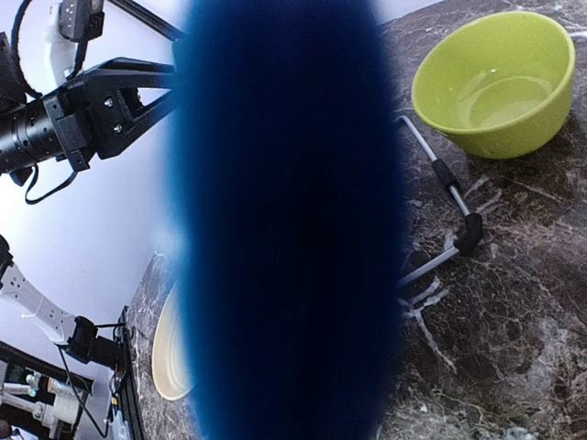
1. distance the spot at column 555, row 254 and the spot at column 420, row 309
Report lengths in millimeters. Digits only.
86
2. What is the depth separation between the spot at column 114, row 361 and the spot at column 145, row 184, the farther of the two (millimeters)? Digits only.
221
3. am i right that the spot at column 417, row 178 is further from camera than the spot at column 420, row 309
Yes.
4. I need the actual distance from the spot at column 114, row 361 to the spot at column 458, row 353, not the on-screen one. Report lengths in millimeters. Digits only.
664
